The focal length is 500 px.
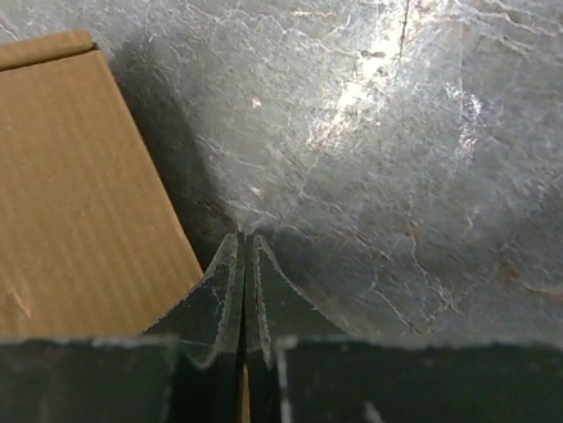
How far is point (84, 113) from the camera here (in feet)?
0.433

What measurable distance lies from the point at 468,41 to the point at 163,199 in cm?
8.7

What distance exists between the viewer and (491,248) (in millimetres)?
116

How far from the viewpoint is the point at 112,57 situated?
0.166 m

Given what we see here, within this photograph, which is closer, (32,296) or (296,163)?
(32,296)

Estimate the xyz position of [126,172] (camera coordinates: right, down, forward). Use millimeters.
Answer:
(-43, -11, 136)

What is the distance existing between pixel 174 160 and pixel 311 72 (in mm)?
59

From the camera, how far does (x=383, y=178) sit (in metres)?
0.125

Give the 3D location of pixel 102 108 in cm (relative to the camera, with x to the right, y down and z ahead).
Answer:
(-5.0, -2.9, 13.6)

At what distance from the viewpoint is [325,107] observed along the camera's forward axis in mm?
128

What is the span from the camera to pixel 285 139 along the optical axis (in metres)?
0.138

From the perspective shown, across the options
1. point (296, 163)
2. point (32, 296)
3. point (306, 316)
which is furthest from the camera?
point (296, 163)

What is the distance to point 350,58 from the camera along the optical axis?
12.1 centimetres

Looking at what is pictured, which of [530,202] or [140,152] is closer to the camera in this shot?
[530,202]

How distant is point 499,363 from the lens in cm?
3.5

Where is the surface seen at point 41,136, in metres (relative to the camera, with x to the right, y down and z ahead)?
(-0.061, -0.019, 0.123)

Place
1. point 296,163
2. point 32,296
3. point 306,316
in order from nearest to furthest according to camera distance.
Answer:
point 306,316, point 32,296, point 296,163

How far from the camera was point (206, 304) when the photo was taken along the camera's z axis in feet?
0.322

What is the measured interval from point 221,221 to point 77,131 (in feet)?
0.171

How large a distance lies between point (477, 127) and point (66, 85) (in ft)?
0.341

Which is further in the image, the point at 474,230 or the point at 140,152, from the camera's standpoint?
the point at 140,152

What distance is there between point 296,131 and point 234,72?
1.00 inches

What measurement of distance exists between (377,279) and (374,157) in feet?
0.107
